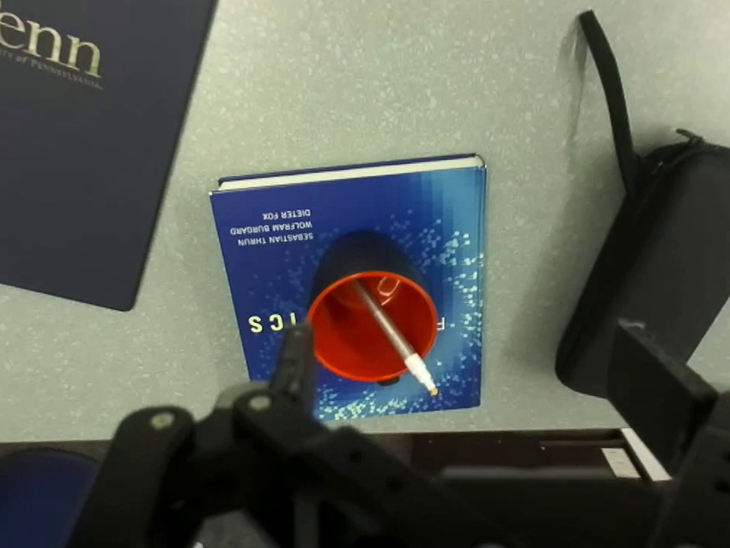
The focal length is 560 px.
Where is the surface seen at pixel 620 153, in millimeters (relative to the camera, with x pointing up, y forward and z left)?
(90, 422, -190)

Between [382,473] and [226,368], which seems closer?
[382,473]

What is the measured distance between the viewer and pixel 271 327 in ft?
1.552

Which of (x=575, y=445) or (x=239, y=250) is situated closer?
(x=239, y=250)

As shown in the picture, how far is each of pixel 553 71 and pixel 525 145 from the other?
0.186 ft

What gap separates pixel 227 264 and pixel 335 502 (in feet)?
1.225

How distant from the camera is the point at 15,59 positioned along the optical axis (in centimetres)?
38.7

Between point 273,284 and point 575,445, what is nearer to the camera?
point 273,284

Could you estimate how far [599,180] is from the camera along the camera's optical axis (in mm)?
463

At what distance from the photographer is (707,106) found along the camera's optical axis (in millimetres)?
439

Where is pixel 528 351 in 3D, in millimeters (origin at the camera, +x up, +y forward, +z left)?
(-75, 543, -158)

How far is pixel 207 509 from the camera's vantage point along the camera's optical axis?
0.114m

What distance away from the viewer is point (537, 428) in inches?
23.40

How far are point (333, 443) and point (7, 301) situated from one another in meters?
0.502

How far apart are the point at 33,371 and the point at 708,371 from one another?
66.3cm

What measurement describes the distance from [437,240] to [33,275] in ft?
1.127

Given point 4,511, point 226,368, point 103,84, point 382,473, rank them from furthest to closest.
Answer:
point 4,511 > point 226,368 > point 103,84 > point 382,473

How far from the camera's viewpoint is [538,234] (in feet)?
1.587

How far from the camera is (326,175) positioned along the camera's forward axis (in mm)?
430

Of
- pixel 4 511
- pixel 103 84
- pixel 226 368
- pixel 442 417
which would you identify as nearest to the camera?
pixel 103 84

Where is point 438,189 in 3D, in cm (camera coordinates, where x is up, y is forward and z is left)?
(6.3, 42.3, -5.5)

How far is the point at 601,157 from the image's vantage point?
17.88 inches

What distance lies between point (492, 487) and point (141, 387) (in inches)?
20.25
